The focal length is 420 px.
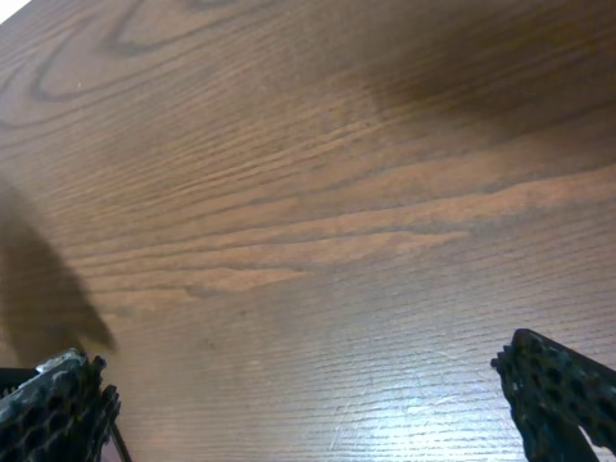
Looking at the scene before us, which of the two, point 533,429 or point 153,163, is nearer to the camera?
point 533,429

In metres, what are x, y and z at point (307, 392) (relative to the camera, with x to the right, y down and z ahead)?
(-0.001, 0.109, 0.282)

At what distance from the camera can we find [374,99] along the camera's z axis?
10.83 inches

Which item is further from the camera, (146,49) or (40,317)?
(40,317)

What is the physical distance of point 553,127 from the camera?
0.235 meters

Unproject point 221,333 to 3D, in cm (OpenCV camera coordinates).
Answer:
(-6.6, 7.7, 31.1)

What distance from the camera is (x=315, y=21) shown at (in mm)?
295

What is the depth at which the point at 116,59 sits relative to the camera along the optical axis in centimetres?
37.0

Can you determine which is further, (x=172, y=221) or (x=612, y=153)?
(x=172, y=221)

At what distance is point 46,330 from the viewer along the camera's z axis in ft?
1.273

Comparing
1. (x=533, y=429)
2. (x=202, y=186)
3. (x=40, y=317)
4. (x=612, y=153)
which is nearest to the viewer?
(x=533, y=429)

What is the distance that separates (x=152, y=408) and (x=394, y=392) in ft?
0.657

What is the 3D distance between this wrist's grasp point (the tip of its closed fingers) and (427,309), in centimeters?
17.9

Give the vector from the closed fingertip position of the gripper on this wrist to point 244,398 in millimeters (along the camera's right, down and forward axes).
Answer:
(-41, 87, 206)

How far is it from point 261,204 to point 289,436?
0.535 feet

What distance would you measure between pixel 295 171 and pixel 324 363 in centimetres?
13.3

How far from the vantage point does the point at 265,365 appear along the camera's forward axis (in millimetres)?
296

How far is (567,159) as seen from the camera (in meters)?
0.232

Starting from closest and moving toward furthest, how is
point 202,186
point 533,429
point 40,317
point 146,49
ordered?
point 533,429 → point 202,186 → point 146,49 → point 40,317

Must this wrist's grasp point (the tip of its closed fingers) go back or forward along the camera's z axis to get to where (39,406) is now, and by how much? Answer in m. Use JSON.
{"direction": "back", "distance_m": 0.022}

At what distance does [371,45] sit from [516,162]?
119 mm

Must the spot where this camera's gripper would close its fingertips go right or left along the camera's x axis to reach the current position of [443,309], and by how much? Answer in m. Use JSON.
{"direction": "right", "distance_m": 0.085}

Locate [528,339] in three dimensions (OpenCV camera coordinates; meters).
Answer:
(0.045, 0.022, 0.088)

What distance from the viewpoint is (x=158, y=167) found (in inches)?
13.51

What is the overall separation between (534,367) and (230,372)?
0.848 feet

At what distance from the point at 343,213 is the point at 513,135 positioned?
110 mm

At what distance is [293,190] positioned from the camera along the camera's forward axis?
29.4 centimetres
